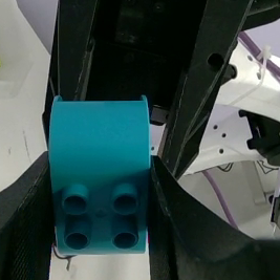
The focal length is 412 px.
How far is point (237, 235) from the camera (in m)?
0.078
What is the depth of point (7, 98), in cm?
61.1
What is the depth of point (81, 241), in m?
0.131
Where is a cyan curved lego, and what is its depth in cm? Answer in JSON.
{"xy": [100, 191], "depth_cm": 12.5}
